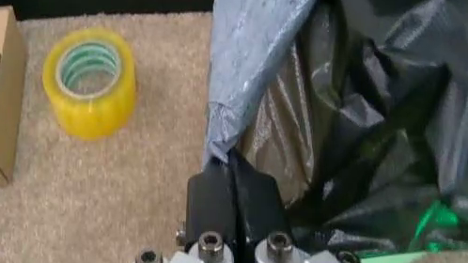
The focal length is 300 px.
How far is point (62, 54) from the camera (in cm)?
42.2
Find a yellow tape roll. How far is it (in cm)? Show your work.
Location: (89, 116)
Opposite edges: (46, 89), (134, 78)
Span in pixels = sqrt((134 - 46)**2 + (89 - 78)**2) = 89 px
Actual span ~ 11.6 cm
Distance = focal length * actual span / span in pixels = 300 * 11.6 / 89 = 39.1 cm
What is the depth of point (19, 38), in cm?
45.1
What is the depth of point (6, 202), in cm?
36.9
